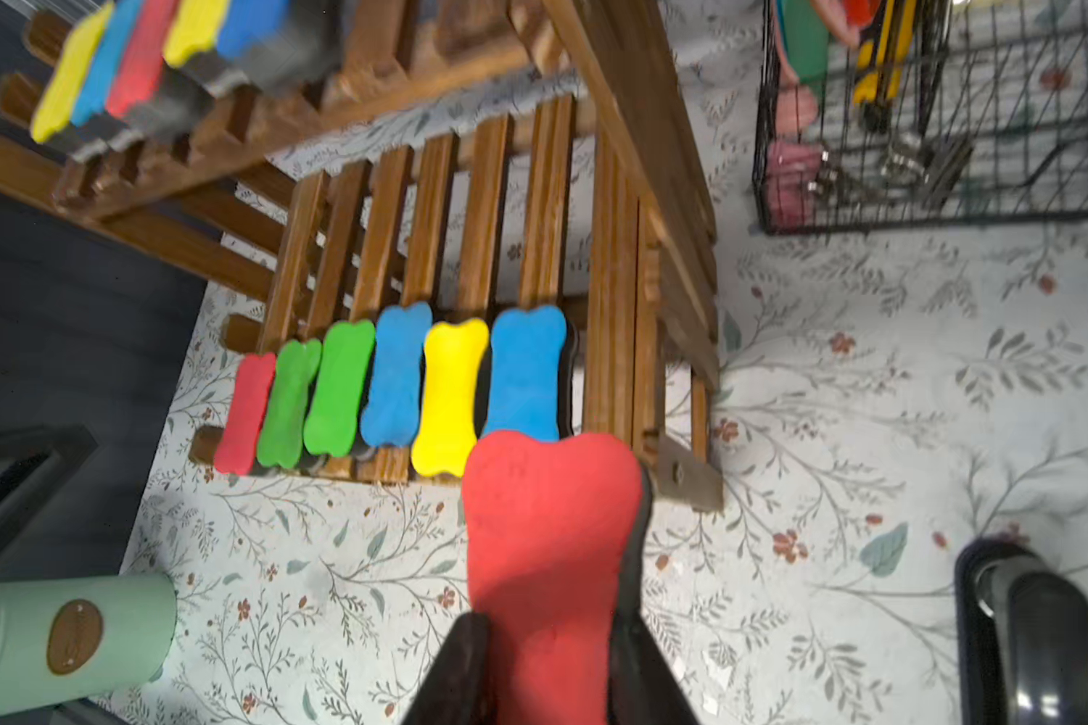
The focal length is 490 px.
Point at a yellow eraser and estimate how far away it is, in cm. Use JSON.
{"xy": [458, 344], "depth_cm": 24.5}
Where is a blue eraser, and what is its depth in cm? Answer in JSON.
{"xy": [390, 419], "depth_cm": 25.3}
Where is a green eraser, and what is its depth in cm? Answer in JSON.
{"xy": [332, 422], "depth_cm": 27.0}
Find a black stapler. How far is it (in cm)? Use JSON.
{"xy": [1028, 661], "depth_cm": 20.7}
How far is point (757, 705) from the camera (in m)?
0.29
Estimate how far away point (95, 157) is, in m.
0.24
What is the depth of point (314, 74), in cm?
16.9
